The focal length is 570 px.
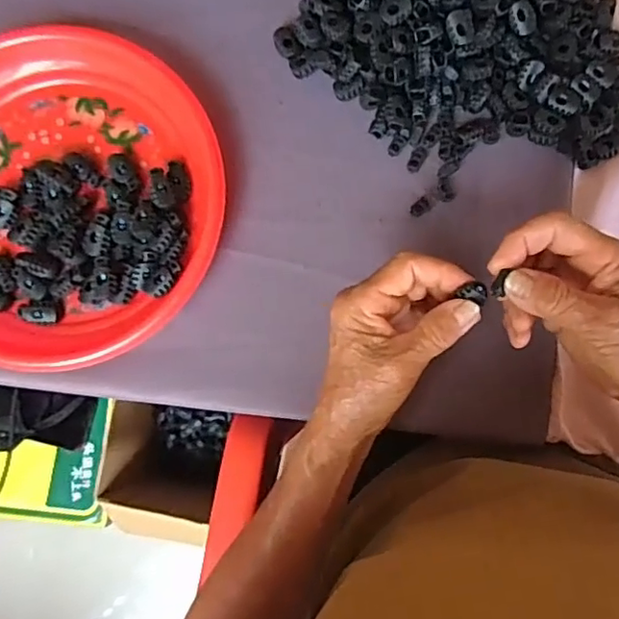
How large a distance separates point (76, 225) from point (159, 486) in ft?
1.81

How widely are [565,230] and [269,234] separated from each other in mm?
208

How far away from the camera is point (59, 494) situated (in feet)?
3.01

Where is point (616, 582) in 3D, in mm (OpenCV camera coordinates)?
(142, 127, 243)

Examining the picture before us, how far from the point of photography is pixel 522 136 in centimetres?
37.3

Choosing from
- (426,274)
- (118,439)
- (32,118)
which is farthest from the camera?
(118,439)

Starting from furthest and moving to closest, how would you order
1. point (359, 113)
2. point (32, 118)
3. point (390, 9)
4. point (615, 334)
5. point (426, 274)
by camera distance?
point (32, 118) → point (359, 113) → point (390, 9) → point (426, 274) → point (615, 334)

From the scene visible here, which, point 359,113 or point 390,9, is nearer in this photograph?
point 390,9

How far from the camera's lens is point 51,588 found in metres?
1.13

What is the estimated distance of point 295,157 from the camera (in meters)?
0.41

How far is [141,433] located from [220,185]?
56.8 cm

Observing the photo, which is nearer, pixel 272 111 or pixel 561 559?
pixel 561 559

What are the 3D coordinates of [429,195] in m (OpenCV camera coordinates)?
(0.086, -0.081, 0.390)

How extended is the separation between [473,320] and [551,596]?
0.14 metres

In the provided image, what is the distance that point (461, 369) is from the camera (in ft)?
1.26

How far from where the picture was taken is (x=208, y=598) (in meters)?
0.36

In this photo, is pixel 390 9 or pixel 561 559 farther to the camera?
pixel 390 9

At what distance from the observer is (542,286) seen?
27.4 cm

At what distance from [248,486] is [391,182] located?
0.24 meters

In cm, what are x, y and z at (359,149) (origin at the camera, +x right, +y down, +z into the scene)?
(3.8, -11.4, 40.2)

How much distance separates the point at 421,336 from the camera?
0.30 meters

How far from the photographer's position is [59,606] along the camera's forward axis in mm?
1146

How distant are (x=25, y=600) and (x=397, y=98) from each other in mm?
1121
